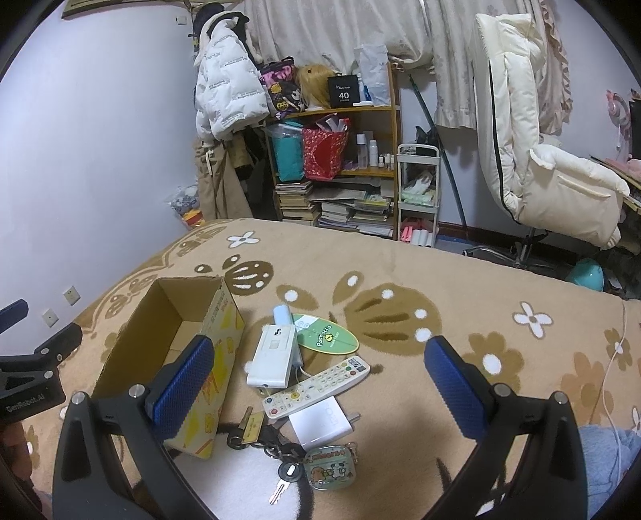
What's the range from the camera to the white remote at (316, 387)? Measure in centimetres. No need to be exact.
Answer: 29 cm, roughly.
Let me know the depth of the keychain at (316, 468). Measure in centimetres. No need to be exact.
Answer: Looks like 20 cm.
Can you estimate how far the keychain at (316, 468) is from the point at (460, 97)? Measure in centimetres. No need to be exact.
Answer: They're about 127 cm apart.
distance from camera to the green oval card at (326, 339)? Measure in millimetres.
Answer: That's 363 mm.
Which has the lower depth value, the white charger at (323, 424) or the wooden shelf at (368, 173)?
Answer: That's the white charger.
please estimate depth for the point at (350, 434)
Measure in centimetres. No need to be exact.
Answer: 24 cm.
